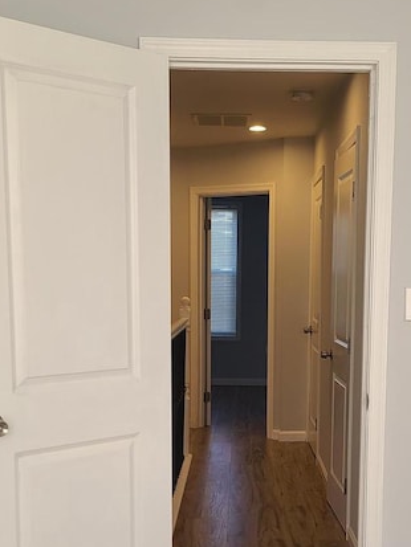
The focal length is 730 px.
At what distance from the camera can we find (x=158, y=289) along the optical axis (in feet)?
8.11

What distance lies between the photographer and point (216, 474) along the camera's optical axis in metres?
5.01

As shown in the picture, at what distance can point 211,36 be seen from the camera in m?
2.54

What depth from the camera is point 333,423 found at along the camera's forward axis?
14.7ft

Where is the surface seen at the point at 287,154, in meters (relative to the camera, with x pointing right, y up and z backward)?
(0.70, 1.00, -6.34)

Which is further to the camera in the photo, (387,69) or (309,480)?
(309,480)

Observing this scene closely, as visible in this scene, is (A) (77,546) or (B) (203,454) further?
(B) (203,454)

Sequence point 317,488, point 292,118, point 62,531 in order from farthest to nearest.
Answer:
point 292,118 > point 317,488 > point 62,531

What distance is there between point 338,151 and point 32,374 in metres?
2.87

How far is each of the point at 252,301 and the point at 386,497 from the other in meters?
6.70

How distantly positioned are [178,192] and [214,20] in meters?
4.38

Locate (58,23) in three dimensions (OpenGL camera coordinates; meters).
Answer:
(-0.47, 0.80, -2.55)

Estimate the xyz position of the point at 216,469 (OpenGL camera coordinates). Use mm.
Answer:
(78, -1415, -5158)

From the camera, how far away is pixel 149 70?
246 cm

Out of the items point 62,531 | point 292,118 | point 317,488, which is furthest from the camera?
point 292,118

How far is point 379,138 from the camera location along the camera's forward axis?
2.52m

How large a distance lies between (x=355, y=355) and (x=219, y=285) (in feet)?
18.5

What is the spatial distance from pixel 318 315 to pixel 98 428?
3.46 metres

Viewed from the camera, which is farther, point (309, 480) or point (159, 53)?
point (309, 480)

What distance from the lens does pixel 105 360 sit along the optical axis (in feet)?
7.69

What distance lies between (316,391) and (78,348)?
150 inches

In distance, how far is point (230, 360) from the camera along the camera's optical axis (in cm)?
926

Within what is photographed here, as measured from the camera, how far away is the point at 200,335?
680 centimetres
